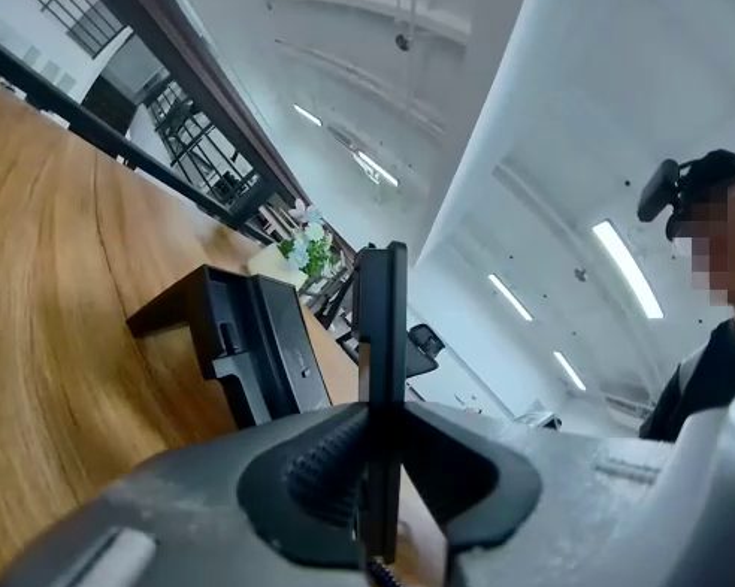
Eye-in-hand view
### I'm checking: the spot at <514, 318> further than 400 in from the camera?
no

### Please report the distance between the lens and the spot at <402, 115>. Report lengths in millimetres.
3087 mm

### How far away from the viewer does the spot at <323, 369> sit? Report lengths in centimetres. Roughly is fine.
39 cm

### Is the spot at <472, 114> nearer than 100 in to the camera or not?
yes

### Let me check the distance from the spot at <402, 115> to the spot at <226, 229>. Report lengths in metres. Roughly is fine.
3.91 m

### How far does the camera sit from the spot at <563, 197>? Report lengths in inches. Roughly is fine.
86 in

